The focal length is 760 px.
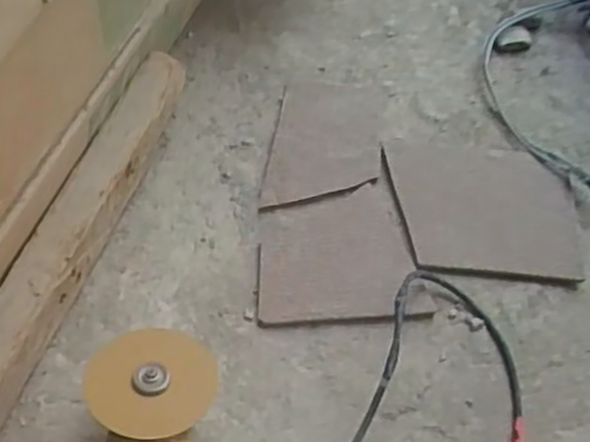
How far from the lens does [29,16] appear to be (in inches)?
19.53

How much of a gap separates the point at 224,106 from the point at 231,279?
0.218 m

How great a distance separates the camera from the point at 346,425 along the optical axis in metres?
0.648

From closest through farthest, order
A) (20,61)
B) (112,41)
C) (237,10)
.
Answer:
(20,61)
(112,41)
(237,10)

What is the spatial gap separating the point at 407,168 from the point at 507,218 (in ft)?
0.361

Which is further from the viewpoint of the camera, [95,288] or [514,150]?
[514,150]

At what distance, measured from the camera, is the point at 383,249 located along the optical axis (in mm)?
728

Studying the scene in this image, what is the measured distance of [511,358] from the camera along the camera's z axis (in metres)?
0.695

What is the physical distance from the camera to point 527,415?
66.9 centimetres

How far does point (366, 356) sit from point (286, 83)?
1.078 feet

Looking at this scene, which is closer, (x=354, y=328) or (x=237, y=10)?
(x=354, y=328)

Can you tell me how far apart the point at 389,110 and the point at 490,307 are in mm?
248

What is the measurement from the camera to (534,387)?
0.683m

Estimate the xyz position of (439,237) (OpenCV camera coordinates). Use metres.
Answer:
(0.138, 0.016, 0.743)

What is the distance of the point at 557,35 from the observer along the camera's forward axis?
0.919 meters

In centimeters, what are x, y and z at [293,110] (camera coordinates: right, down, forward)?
(-0.2, -12.0, 82.5)

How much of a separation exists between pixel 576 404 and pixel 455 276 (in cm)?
14.8

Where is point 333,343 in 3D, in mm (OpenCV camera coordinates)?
(34, 110, 688)

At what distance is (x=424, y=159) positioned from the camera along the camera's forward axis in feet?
2.633

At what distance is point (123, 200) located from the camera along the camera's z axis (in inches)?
28.15

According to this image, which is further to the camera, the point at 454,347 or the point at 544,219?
the point at 544,219

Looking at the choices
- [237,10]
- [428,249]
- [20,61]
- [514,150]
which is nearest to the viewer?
[20,61]

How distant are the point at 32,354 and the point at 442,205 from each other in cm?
41.4
